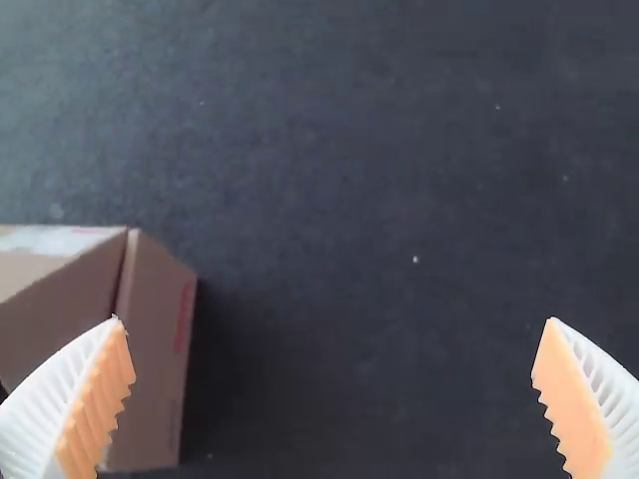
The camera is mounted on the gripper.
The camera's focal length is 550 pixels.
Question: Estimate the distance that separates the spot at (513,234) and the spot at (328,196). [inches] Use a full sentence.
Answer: In the real scene, the spot at (513,234) and the spot at (328,196) are separated by 4.7 inches, point to point.

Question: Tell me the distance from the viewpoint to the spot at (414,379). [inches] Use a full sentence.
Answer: The distance between the lens and the spot at (414,379) is 12.1 inches.

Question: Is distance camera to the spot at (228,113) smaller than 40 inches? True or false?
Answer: True.

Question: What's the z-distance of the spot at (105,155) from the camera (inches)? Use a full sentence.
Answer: The distance from the camera to the spot at (105,155) is 15.4 inches.

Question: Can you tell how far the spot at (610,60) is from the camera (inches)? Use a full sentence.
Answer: The depth at the spot at (610,60) is 14.1 inches.

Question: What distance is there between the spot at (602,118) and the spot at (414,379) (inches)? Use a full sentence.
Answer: The vector from the spot at (602,118) to the spot at (414,379) has a length of 9.0 inches.

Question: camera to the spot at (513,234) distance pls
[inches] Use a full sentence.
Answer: The spot at (513,234) sits 12.8 inches from the camera.

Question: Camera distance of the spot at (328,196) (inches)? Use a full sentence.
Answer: The estimated depth of the spot at (328,196) from the camera is 13.8 inches.

